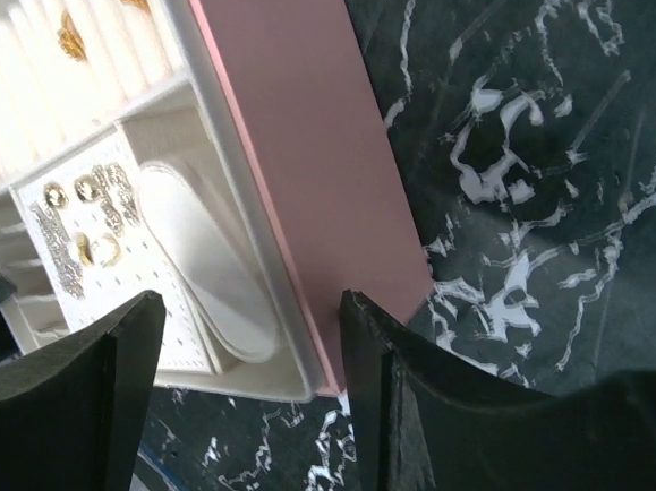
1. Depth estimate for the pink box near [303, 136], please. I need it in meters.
The image puts the pink box near [303, 136] at a depth of 0.147 metres.
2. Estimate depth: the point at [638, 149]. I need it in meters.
Relative to the camera, the point at [638, 149] sits at a depth of 0.156 metres.
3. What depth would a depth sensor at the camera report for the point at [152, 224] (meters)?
The scene depth at the point at [152, 224] is 0.161 metres.
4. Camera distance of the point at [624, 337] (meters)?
In camera coordinates, the point at [624, 337] has a depth of 0.179 metres.
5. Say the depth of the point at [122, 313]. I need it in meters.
Measured from the camera, the point at [122, 313] is 0.113 metres away.
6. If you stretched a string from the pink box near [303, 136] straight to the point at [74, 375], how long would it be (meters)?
The distance separating the pink box near [303, 136] and the point at [74, 375] is roughly 0.094 metres.
